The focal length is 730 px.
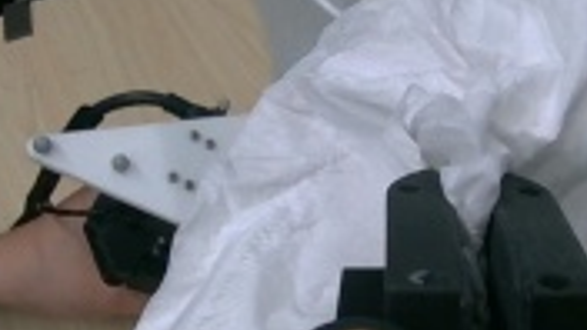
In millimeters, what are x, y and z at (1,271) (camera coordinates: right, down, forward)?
(-141, 53, 377)

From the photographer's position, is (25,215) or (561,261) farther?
(25,215)

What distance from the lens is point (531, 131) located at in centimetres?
11.8

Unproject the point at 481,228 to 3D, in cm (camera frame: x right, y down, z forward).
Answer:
(2.6, 0.9, 9.6)

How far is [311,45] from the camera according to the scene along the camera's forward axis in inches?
8.17

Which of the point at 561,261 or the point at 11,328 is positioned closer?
the point at 561,261

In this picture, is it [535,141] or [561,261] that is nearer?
[561,261]

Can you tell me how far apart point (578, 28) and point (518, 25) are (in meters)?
0.011

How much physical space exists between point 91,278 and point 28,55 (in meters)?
0.274

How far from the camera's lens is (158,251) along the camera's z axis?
33.6 cm

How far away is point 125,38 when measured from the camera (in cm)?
57.6

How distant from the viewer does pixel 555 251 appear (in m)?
0.079

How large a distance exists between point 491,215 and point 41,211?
329 millimetres

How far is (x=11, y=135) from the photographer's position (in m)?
0.534

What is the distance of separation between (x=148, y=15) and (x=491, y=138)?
1.651ft

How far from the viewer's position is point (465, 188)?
102 millimetres

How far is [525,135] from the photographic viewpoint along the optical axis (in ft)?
0.388

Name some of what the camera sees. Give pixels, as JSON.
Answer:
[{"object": "tissue", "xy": [418, 108]}]
